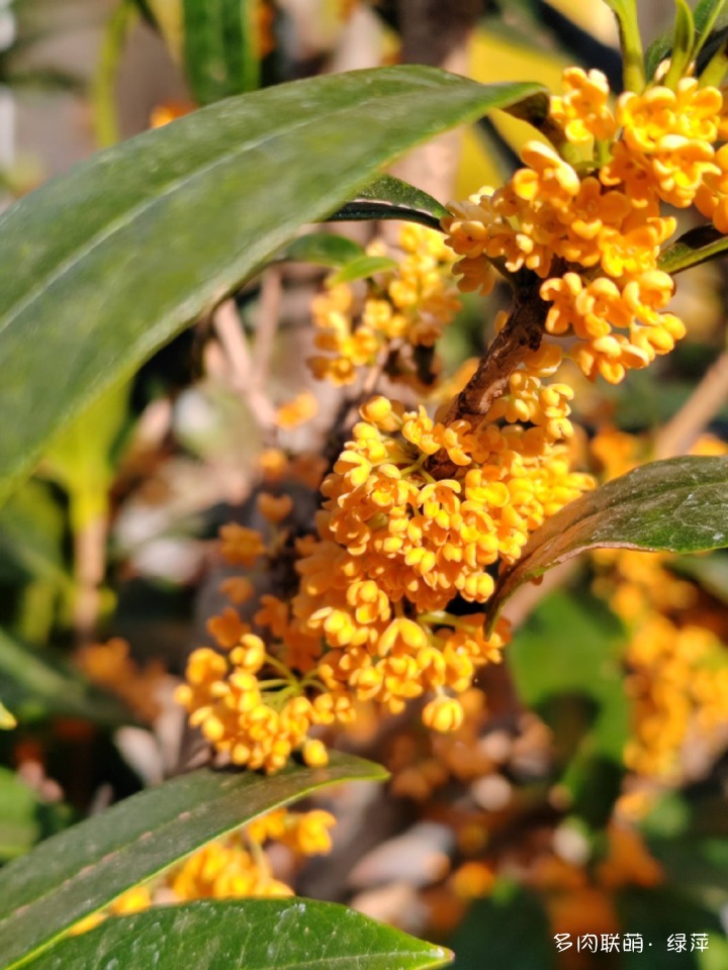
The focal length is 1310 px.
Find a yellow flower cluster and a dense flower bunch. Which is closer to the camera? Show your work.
Yellow flower cluster: pixel (601, 216), depth ≈ 16.4 cm
Dense flower bunch: pixel (230, 865), depth ≈ 22.4 cm
Comparison: 16.4 < 22.4
Closer to the camera: yellow flower cluster
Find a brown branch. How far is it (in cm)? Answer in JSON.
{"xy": [496, 366], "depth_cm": 18.2}
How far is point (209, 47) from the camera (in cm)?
27.3
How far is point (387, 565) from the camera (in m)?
0.19
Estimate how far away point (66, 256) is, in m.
0.16
